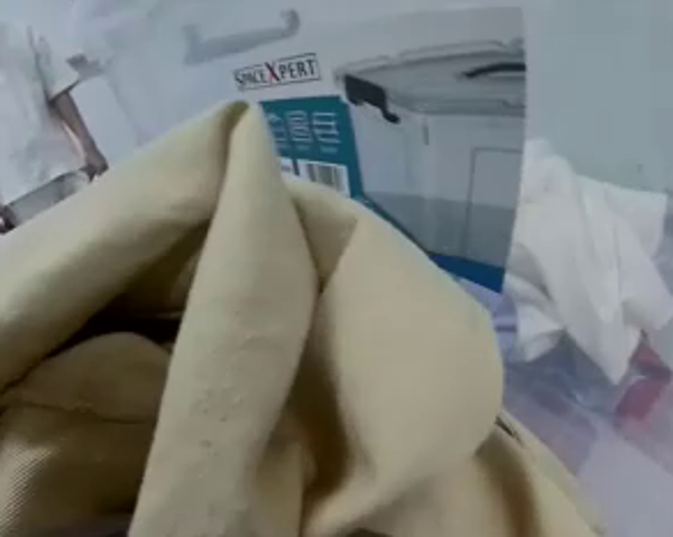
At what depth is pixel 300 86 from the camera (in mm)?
493

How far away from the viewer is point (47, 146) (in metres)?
0.911

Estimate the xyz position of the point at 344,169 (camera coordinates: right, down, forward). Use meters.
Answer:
(0.016, -0.154, 0.563)

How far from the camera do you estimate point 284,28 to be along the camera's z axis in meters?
0.446

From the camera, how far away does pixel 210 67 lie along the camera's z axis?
408 mm

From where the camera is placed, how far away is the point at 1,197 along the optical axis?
2.725ft

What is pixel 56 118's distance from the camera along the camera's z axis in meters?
0.954

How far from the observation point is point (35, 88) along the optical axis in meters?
0.875

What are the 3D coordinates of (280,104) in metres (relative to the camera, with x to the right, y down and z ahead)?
(-0.072, -0.248, 0.518)

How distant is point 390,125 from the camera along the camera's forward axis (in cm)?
52.0

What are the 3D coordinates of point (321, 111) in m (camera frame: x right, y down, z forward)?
(-0.013, -0.235, 0.527)

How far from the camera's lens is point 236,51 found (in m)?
0.415
